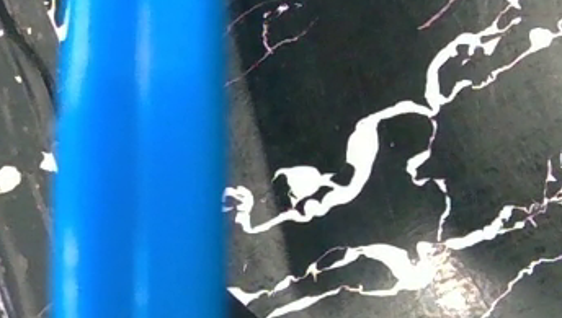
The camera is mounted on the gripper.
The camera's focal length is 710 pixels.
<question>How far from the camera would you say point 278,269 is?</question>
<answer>0.290m</answer>
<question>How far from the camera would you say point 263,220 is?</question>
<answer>0.292m</answer>
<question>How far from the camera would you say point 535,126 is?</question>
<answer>0.253m</answer>
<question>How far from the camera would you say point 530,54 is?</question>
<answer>0.252m</answer>
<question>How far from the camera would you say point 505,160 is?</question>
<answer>0.257m</answer>
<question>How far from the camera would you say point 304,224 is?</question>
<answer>0.285m</answer>
